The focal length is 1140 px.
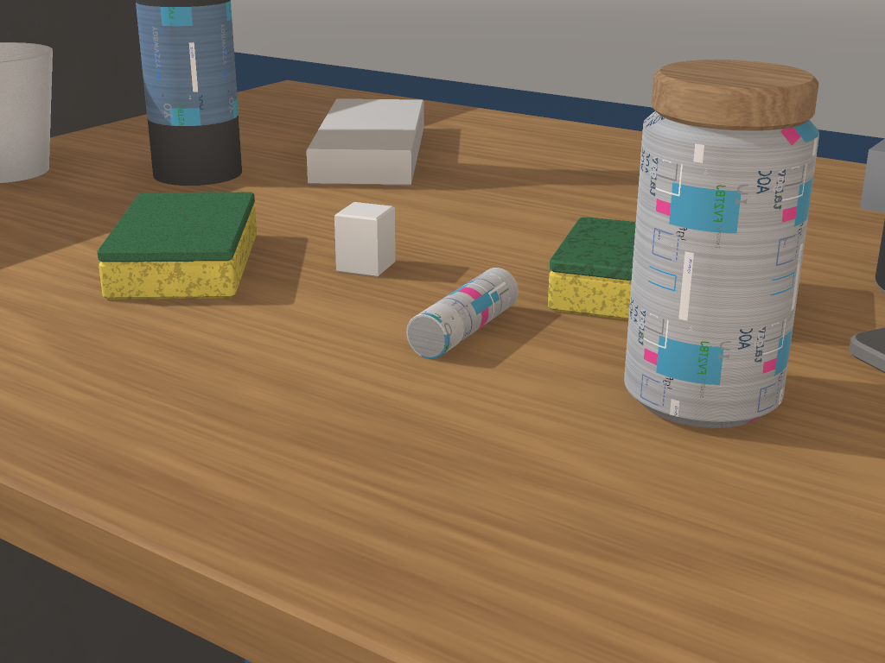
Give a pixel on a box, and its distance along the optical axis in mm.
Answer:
[367, 142], 768 mm

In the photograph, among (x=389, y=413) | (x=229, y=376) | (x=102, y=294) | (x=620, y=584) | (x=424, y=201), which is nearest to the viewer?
(x=620, y=584)

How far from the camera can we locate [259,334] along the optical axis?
0.53m

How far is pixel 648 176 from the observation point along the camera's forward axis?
0.42m

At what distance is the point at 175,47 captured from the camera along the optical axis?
2.366 feet

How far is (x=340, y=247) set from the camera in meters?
0.60

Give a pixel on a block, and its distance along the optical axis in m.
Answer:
(365, 238), 0.594 m

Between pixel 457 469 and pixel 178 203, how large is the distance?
0.29 m

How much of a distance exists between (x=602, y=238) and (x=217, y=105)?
11.80 inches

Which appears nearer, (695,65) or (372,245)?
(695,65)

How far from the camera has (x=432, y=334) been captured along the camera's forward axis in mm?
500

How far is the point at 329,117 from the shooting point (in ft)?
2.75

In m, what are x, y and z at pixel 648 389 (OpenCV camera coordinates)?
(0.081, 0.023, 0.450)

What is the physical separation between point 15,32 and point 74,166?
9.92 inches

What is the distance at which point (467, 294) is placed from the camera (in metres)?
0.52

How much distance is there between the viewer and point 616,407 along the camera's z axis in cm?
46.4

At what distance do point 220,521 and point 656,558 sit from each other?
0.14m

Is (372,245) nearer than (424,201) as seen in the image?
Yes

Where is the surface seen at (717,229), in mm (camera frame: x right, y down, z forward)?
(99, -37, 411)
